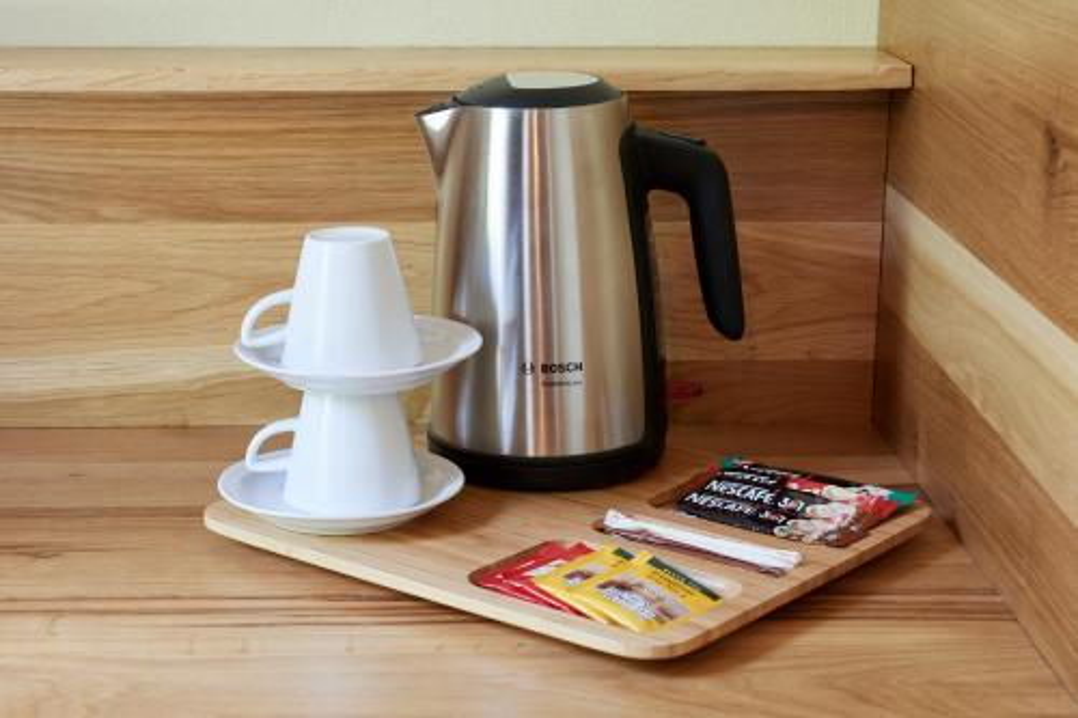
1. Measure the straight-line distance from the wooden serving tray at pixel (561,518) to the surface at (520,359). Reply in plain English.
The 3D distance between the wooden serving tray at pixel (561,518) and the surface at (520,359) comes to 0.10 metres.
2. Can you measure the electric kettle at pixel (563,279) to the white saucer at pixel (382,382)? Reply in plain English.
The electric kettle at pixel (563,279) and the white saucer at pixel (382,382) are 0.14 metres apart.
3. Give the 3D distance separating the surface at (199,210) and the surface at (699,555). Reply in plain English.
The distance separating the surface at (199,210) and the surface at (699,555) is roughly 0.45 metres.
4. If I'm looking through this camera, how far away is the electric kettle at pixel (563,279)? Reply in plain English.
In this image, the depth of the electric kettle at pixel (563,279) is roughly 1.61 metres.
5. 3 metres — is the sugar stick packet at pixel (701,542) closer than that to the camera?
yes
